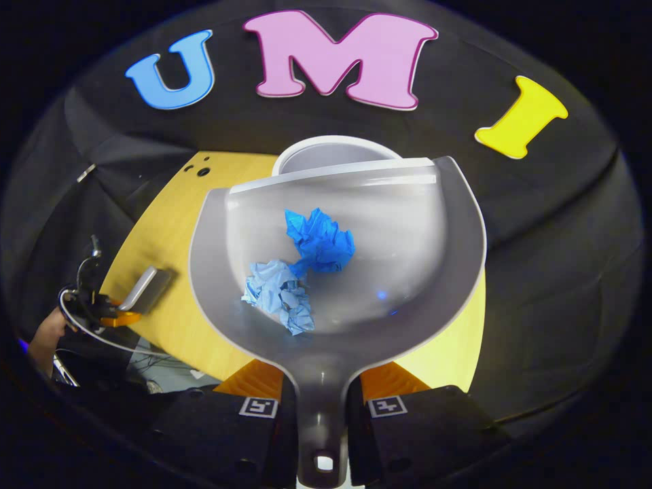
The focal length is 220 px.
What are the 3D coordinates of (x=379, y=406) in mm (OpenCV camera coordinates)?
(22, 71, 60)

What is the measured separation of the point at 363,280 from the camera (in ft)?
0.476

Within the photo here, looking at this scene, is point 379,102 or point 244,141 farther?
point 244,141

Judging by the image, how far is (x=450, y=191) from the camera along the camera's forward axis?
135 millimetres

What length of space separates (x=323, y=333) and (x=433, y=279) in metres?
0.084

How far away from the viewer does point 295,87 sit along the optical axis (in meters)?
0.333

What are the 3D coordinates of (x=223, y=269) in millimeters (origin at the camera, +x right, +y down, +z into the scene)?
(-79, 22, 152)

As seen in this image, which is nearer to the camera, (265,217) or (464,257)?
(464,257)

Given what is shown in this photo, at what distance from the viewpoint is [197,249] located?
0.137 metres

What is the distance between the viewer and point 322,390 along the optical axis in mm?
85

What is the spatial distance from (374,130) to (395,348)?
0.482m

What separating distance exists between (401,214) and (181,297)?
47.3cm

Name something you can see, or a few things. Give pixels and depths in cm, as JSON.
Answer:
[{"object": "dustpan", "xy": [424, 272], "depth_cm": 13.5}]

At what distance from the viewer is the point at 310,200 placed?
0.532 feet

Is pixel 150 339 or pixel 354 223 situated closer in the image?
pixel 354 223

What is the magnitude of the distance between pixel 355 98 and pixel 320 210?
0.362 metres

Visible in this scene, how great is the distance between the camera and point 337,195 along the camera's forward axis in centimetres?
15.8

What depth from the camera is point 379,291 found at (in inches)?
5.55
